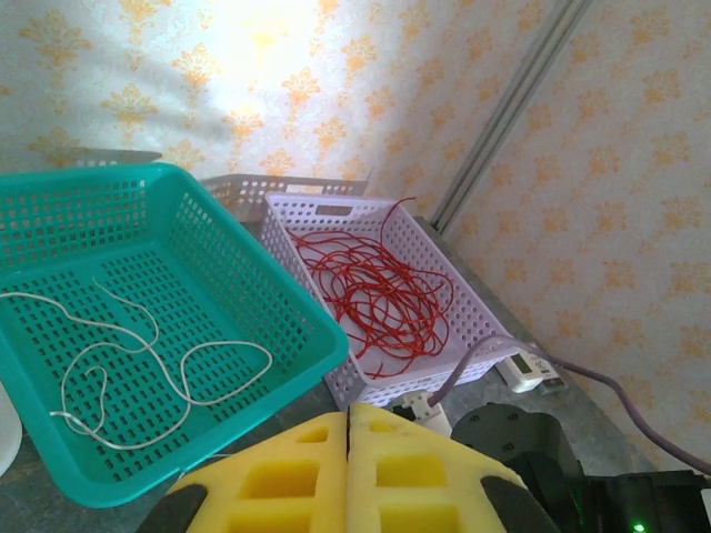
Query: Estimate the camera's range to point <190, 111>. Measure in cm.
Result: 55.6 centimeters
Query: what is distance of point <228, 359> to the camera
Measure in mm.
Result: 491 millimeters
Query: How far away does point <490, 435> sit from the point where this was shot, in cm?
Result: 28.8 centimeters
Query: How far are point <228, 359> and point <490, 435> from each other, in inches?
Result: 12.1 inches
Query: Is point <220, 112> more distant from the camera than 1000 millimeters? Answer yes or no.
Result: No
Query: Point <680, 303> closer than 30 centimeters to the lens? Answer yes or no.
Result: No
